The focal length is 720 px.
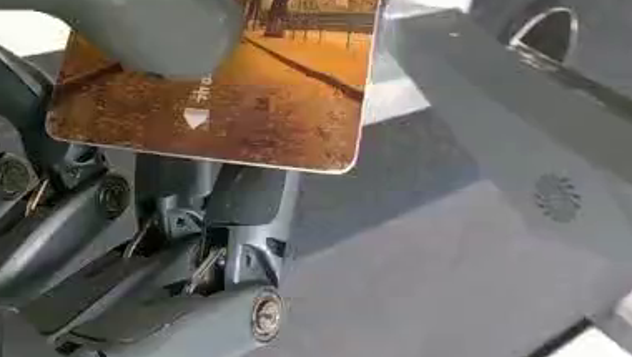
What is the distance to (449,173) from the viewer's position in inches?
86.50

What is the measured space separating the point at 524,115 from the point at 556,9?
77.4cm

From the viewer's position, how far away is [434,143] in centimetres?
205.6

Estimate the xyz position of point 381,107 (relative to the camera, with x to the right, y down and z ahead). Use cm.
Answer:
(15.2, -17.5, 176.5)

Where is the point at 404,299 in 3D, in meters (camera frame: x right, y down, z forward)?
(0.283, 0.397, 2.447)

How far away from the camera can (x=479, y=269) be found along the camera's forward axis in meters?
2.69

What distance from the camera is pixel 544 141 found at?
4.470 feet

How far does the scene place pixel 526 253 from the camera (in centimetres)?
290.4

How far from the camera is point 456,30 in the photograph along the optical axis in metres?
1.65

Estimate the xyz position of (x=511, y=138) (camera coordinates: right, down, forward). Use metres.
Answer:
(0.365, -0.078, 1.418)

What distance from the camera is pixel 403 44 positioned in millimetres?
1604

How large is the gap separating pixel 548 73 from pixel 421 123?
465mm

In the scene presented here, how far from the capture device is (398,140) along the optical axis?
1.94 metres

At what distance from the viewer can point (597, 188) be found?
4.290 feet
